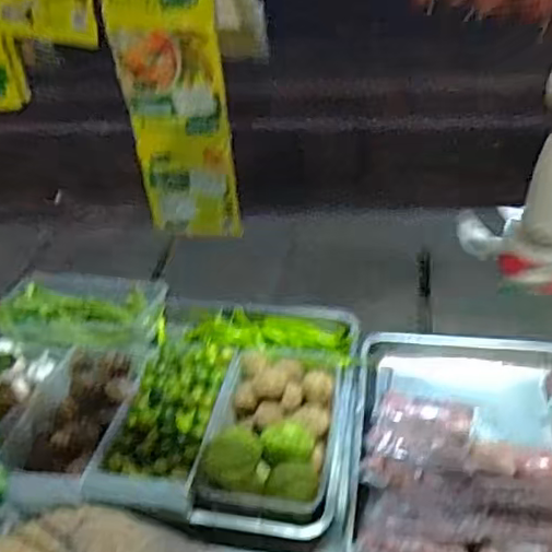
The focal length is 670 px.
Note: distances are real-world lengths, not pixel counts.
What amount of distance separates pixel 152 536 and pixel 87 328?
377 mm

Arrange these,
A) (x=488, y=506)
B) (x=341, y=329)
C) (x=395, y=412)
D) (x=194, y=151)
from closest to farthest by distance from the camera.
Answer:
(x=194, y=151) → (x=488, y=506) → (x=395, y=412) → (x=341, y=329)

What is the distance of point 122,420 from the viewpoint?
872mm

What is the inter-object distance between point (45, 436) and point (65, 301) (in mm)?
266

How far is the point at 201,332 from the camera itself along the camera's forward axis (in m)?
1.06

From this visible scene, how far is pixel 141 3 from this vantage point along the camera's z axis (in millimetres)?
520

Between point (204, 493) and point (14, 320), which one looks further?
point (14, 320)

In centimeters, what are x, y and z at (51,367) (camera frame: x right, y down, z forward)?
(-33.0, 13.6, 99.2)

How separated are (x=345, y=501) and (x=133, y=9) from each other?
61.6 centimetres

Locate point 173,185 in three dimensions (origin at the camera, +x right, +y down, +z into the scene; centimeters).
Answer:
(-9.9, -8.7, 64.5)

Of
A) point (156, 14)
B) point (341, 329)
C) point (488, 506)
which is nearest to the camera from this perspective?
point (156, 14)

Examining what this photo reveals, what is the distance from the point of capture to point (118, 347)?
3.362ft

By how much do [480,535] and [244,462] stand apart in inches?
11.11

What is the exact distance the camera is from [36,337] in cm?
106.6

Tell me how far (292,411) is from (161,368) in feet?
0.65

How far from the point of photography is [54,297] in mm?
1080

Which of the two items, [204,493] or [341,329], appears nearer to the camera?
[204,493]

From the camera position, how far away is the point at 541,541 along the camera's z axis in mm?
730

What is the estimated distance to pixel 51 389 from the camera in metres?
0.95

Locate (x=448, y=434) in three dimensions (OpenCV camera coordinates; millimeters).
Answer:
(231, 212, 889)

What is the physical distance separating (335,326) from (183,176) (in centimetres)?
47.5

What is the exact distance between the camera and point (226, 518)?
78.5 centimetres

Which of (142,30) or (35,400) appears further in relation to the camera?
(35,400)
